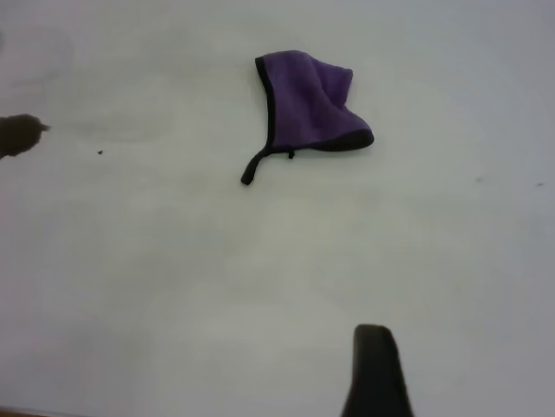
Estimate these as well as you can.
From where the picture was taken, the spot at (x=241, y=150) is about 57 centimetres away.
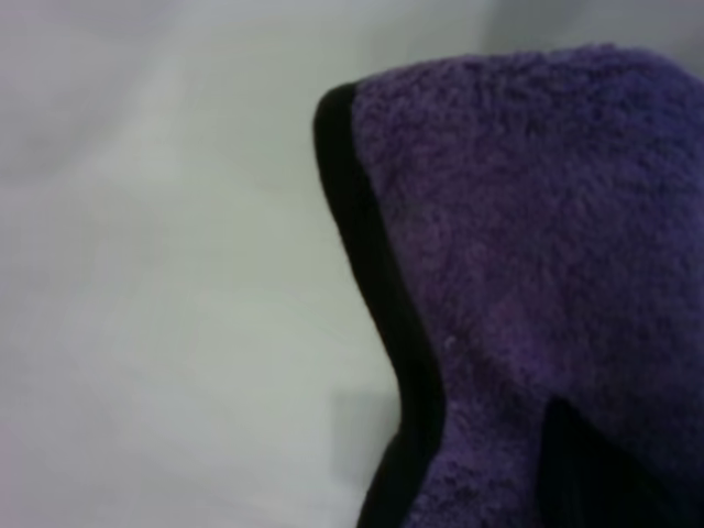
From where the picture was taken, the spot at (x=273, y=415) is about 13 centimetres away.
